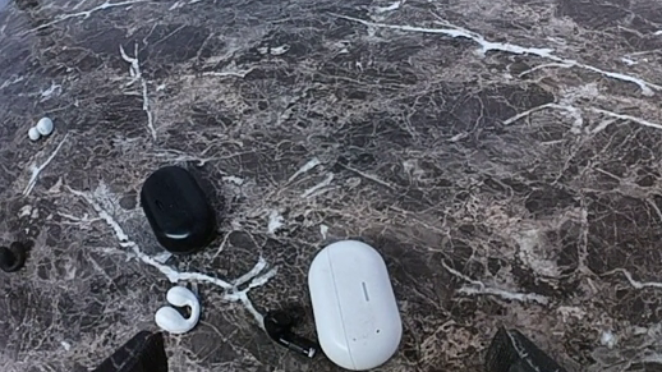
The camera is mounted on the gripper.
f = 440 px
> Along the gripper's pointing axis, does a displacement of 400 millimetres leave the fingertips short of the plane level with the glossy black charging case located at (179, 212)? (Y/N)
N
> Is the tiny white earbud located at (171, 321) positioned right of where the gripper is? (Y/N)
N
> Which sideways direction is away from the glossy black charging case located at (179, 212) for the gripper, left or right?
Right
> Compared with the white oval plastic case located at (358, 325), is the tiny white earbud further right or left in the photo?
Left
> Take the glossy black charging case located at (179, 212) as the reference point: in the frame, is the tiny white earbud up or down from it?
Down
